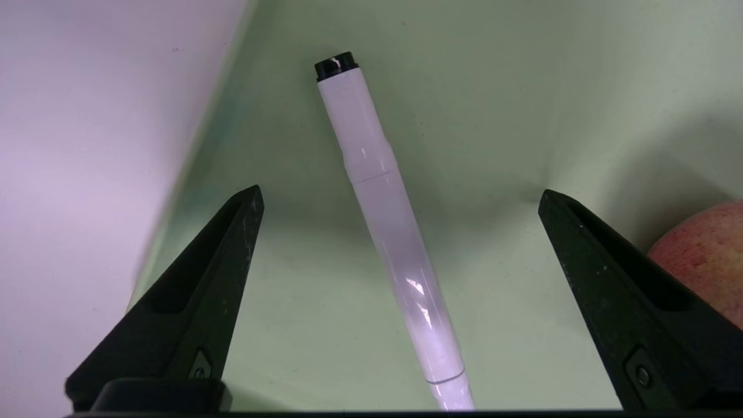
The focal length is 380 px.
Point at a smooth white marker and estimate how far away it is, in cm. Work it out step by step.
Location: (400, 249)
Endpoints: (374, 243), (418, 226)
Apparent span = sqrt((418 - 374)**2 + (243 - 226)**2) = 47 px
Real span ~ 1.6 cm
Depth = focal length * real span / apparent span = 380 * 1.6 / 47 = 12.9 cm
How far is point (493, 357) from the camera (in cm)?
15.1
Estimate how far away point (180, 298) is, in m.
0.077
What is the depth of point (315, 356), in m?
0.149
